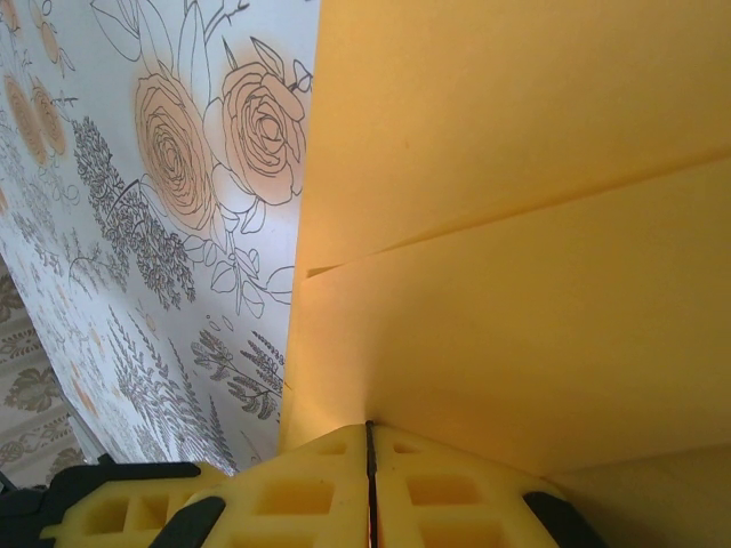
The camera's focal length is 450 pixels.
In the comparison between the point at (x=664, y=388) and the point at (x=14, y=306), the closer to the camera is the point at (x=664, y=388).
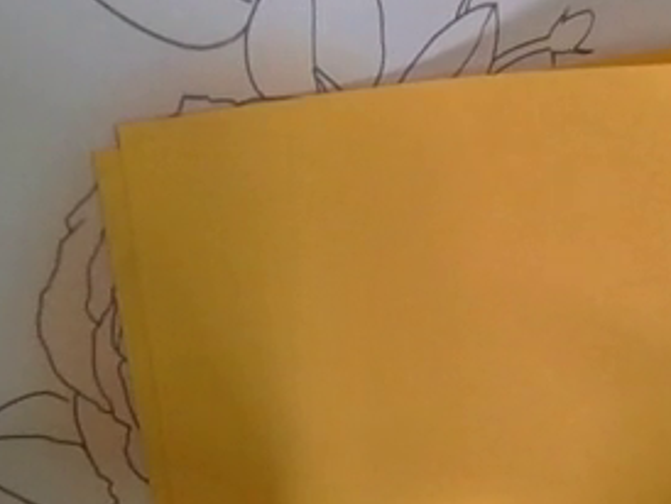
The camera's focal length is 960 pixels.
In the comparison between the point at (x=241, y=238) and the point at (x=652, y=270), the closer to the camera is the point at (x=241, y=238).
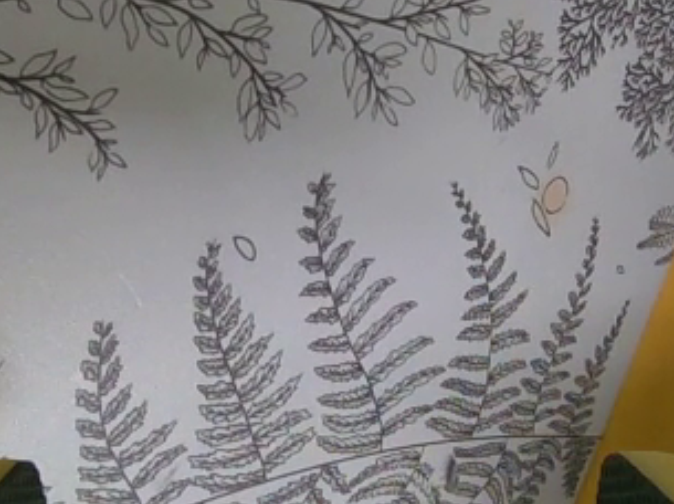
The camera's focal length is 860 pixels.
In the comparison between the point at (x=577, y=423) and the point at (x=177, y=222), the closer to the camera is the point at (x=177, y=222).
